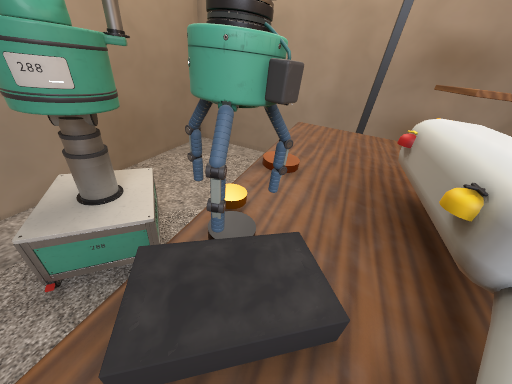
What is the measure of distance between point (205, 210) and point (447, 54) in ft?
7.895

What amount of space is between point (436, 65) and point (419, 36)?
280 millimetres

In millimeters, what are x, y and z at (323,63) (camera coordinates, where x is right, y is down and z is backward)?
(663, -1261, -2024)

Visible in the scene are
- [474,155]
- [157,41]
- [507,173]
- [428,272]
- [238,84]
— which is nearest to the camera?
[238,84]

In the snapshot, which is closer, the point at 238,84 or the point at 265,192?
the point at 238,84

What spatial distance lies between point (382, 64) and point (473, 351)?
159.1cm

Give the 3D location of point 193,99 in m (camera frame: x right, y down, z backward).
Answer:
(-0.777, -1.150, -2.564)

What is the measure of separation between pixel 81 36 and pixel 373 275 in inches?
40.80

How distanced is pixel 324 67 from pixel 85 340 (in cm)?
244.2

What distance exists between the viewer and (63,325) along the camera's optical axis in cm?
82.9

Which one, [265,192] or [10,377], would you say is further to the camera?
[10,377]

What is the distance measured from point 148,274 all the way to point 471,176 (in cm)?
39.1

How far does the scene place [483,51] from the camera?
161.1 cm

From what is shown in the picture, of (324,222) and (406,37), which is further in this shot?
(406,37)

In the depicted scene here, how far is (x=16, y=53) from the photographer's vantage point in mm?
600

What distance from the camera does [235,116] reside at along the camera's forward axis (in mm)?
2615

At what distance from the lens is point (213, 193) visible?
20.8 centimetres

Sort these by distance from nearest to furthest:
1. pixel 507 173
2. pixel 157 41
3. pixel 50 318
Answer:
pixel 507 173
pixel 50 318
pixel 157 41

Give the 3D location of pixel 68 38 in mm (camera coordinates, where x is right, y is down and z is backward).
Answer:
(-583, -478, -641)

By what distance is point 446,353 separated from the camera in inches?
9.16

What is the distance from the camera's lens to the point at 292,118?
2371 millimetres

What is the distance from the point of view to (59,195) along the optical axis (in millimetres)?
1014

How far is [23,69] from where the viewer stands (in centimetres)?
62.1
